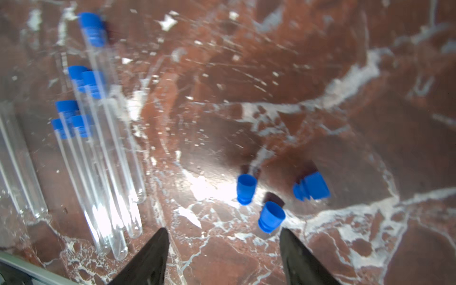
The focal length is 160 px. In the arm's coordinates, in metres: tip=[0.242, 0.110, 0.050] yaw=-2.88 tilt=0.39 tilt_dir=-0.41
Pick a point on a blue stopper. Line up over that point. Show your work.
Blue stopper: at (273, 214)
Where the gripper would land: (236, 202)
Gap right in the picture ≈ 0.027 m
Gap up in the picture ≈ -0.003 m
Picture right, in the arm's axes = (cos(yaw), sin(yaw)) = (cos(-2.88), sin(-2.88)) = (-0.966, -0.259)
Picture up, in the arm's axes = (-sin(yaw), cos(yaw)) = (0.259, -0.966)
Move = gap right × picture right + gap up × picture up = 0.027 × (-0.966, -0.259) + (-0.003) × (0.259, -0.966) = (-0.027, -0.004) m
New position = tip + move = (0.242, 0.110) + (-0.027, -0.004) = (0.215, 0.106) m
Length of the move = √((-0.027)² + (-0.004)²) = 0.027 m
Lined up already (within 0.02 m)? 0.027 ≥ 0.02, so no
